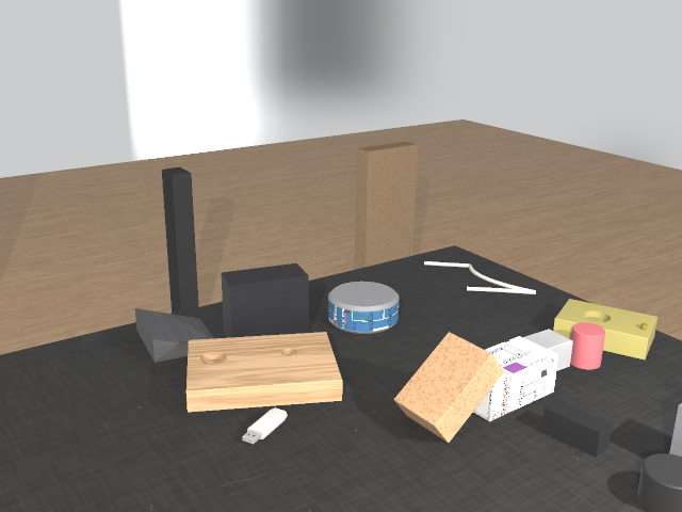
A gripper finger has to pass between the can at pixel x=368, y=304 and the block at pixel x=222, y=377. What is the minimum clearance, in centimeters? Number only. 4.9
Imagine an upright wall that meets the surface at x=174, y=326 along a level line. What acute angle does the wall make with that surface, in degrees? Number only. 70
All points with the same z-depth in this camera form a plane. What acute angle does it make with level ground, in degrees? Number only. 70
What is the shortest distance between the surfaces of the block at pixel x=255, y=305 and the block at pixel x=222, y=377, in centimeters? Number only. 2.0
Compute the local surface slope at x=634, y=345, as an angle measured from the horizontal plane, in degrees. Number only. 90
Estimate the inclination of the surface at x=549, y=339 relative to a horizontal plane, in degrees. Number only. 0
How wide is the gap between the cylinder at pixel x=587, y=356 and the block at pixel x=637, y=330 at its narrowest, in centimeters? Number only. 2.3
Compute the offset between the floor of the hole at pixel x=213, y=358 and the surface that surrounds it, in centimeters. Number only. 0.8
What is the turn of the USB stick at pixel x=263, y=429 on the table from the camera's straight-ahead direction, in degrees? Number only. 28
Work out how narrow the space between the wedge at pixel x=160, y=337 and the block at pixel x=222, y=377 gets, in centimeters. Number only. 0.8
